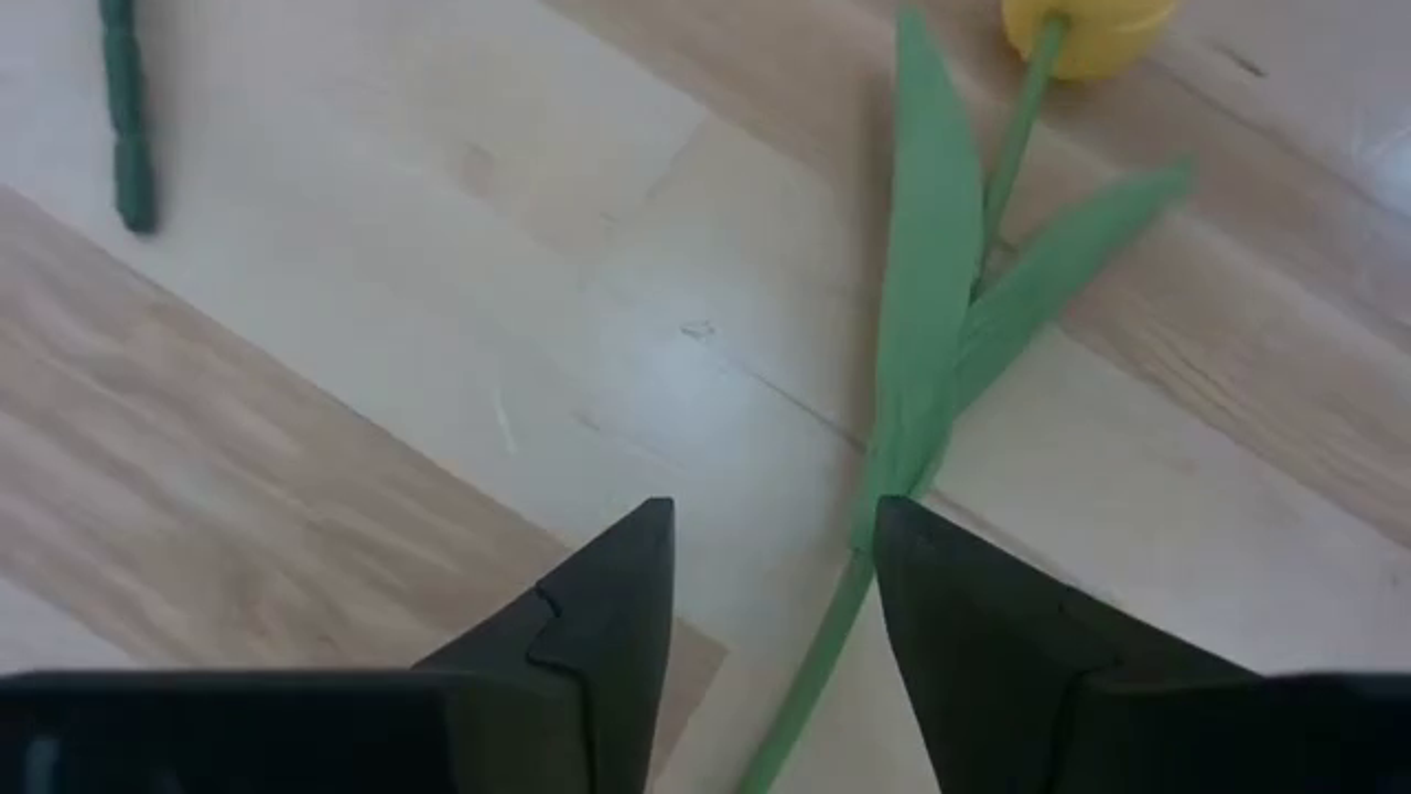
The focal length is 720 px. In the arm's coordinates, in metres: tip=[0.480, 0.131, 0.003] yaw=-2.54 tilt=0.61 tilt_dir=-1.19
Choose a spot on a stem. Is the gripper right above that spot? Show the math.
Stem: at (1030, 100)
Where the gripper would land: (755, 528)
Gap right in the picture ~ 0.063 m
Gap up in the picture ~ 0.092 m
Picture right, in the arm's axes = (cos(yaw), sin(yaw)) = (cos(-2.54), sin(-2.54)) = (-0.824, -0.566)
Picture up, in the arm's axes = (-sin(yaw), cos(yaw)) = (0.566, -0.824)
Move = gap right * picture right + gap up * picture up = 0.063 * (-0.824, -0.566) + 0.092 * (0.566, -0.824) = (0.000, -0.111) m
Goal = tip + move = (0.480, 0.131) + (0.000, -0.111) = (0.480, 0.020) m
Distance to move = sqrt(0.000**2 + (-0.111)**2) = 0.111 m
Lined up (within 0.02 m)? 0.111 >= 0.02, so no
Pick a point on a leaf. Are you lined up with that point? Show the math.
Leaf: at (1094, 228)
Where the gripper would land: (755, 528)
Gap right in the picture ~ 0.075 m
Gap up in the picture ~ 0.063 m
Picture right, in the arm's axes = (cos(yaw), sin(yaw)) = (cos(-2.54), sin(-2.54)) = (-0.824, -0.566)
Picture up, in the arm's axes = (-sin(yaw), cos(yaw)) = (0.566, -0.824)
Move = gap right * picture right + gap up * picture up = 0.075 * (-0.824, -0.566) + 0.063 * (0.566, -0.824) = (-0.026, -0.094) m
Goal = tip + move = (0.480, 0.131) + (-0.026, -0.094) = (0.454, 0.037) m
Distance to move = sqrt((-0.026)**2 + (-0.094)**2) = 0.098 m
Lined up (within 0.02 m)? 0.098 >= 0.02, so no
